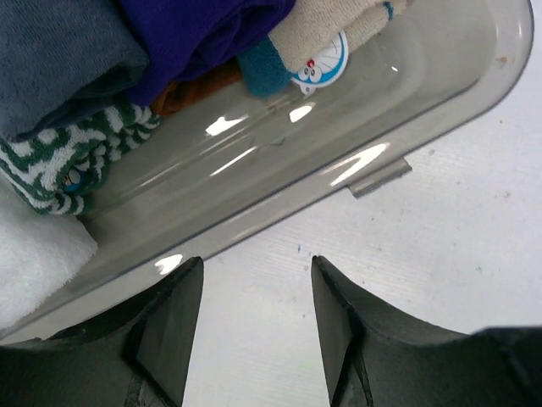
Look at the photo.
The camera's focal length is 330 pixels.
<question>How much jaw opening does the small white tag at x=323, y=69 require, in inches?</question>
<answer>0.7</answer>
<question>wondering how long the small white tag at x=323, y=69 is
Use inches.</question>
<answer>1.4</answer>
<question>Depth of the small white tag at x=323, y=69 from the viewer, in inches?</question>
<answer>7.8</answer>
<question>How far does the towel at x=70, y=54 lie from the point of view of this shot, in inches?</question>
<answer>5.0</answer>
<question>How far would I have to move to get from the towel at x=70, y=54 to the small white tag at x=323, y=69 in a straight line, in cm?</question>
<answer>13.1</answer>
